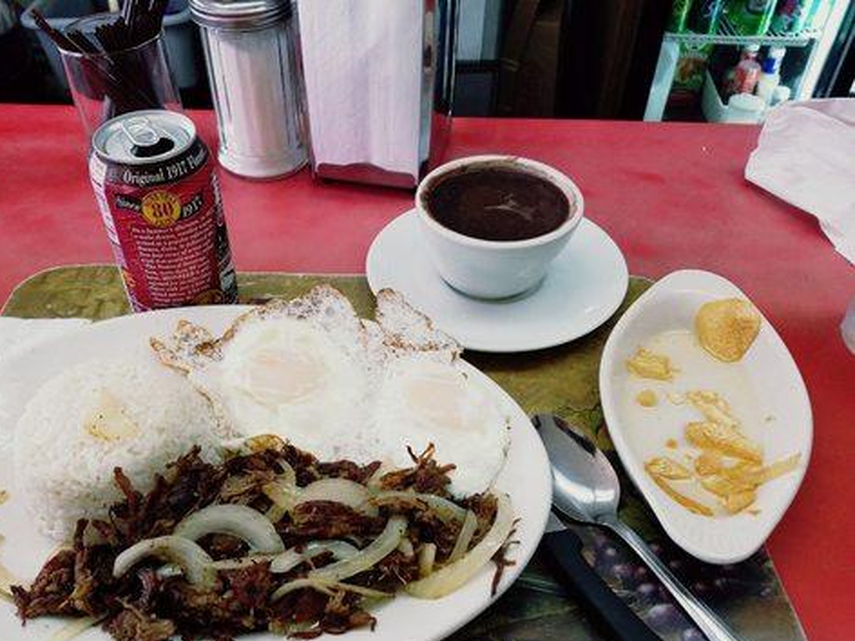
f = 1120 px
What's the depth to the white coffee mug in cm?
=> 59.5 cm
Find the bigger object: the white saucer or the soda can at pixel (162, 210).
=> The white saucer
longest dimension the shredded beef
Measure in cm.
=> 21.1 cm
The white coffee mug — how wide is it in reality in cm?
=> 8.4 cm
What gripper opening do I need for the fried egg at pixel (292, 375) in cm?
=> 9.0 cm
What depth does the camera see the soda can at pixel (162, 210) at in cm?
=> 56.1 cm
